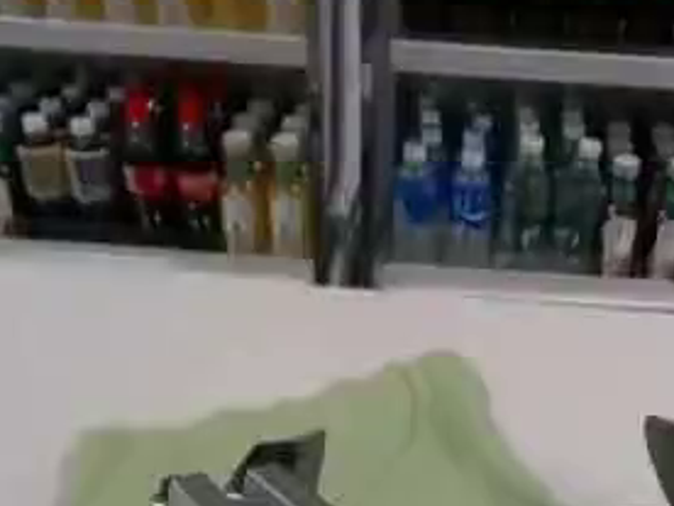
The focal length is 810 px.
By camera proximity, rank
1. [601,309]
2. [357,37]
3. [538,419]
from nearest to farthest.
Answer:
[538,419], [601,309], [357,37]

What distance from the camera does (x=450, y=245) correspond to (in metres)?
1.203

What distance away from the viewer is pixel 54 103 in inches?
50.98

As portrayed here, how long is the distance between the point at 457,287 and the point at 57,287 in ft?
2.588

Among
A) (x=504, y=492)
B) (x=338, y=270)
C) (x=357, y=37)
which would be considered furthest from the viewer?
(x=338, y=270)

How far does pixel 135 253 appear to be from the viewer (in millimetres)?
1231

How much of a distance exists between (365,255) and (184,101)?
13.49 inches

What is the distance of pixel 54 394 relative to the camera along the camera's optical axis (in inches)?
14.23

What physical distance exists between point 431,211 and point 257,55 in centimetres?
32.0

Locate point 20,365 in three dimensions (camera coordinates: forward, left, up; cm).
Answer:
(38.1, 13.6, -5.0)

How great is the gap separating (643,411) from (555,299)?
31.62 inches

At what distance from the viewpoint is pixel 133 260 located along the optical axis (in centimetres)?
121.0

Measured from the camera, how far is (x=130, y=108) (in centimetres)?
121.6

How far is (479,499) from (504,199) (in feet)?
2.934

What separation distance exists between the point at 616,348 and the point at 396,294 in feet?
0.381

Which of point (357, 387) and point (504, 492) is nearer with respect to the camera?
point (504, 492)

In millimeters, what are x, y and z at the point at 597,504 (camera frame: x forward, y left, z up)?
(291, -98, -95)

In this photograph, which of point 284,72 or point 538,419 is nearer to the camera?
point 538,419

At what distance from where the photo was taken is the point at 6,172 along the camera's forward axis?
1279 mm

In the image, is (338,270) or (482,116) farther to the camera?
(482,116)

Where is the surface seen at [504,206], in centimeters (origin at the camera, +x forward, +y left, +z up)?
(115.8, -24.6, 6.7)

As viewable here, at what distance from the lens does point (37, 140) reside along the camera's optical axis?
4.066 ft

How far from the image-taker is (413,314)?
0.407 metres
